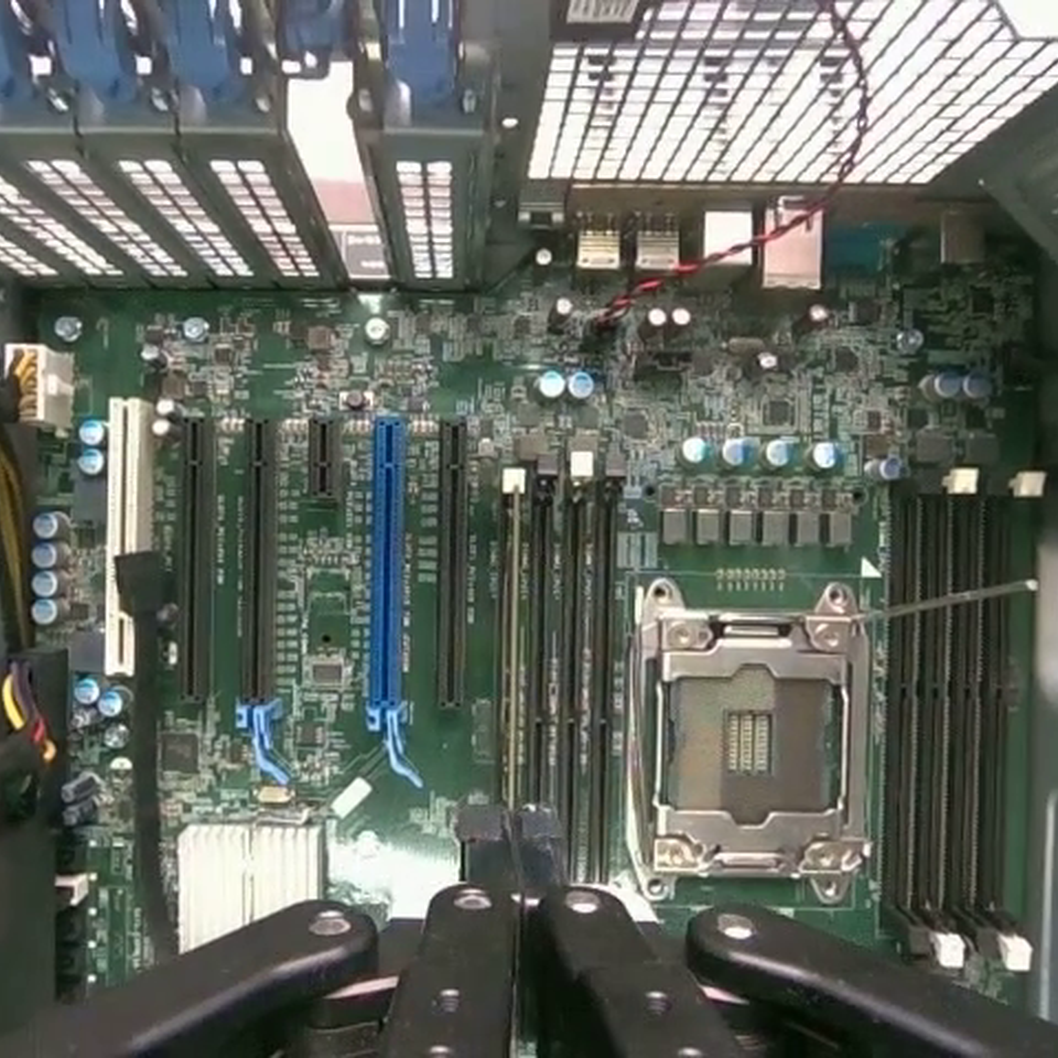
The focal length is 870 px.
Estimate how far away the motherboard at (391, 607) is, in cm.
27.9
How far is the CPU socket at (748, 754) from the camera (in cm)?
27.6
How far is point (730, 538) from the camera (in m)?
0.273
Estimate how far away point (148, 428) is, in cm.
27.4
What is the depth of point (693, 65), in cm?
18.2
